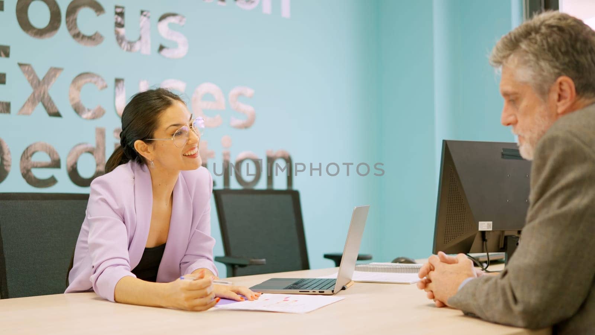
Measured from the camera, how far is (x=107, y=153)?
9.68 feet

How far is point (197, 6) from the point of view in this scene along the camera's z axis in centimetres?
330

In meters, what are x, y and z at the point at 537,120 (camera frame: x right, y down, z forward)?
(0.53, -0.10, 1.23)

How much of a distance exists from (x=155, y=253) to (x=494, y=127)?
2.72 m

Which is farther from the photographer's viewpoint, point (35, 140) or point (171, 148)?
point (35, 140)

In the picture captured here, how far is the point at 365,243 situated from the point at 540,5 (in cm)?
206

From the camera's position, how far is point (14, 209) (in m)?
1.96

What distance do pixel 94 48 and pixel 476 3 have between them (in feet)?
8.65

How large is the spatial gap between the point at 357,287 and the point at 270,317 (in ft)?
1.77

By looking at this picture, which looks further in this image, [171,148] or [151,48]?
[151,48]

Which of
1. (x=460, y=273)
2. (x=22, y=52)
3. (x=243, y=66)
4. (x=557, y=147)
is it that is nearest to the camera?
(x=557, y=147)

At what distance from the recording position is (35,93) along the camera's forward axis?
272cm

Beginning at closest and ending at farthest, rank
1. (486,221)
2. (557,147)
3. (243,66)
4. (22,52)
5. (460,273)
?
(557,147) → (460,273) → (486,221) → (22,52) → (243,66)

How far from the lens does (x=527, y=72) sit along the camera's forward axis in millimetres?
1203

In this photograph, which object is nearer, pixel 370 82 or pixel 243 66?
pixel 243 66

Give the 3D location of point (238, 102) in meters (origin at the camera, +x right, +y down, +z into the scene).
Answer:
(-0.37, -0.40, 3.44)

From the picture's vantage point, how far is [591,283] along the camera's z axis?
1.06m

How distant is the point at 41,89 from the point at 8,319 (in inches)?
68.9

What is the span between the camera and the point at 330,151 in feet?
12.9

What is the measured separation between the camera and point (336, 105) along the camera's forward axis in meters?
4.00

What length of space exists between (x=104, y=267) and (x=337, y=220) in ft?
8.25

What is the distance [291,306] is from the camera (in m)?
1.36

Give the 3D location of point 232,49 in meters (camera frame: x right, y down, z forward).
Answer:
(-0.40, -0.73, 3.44)
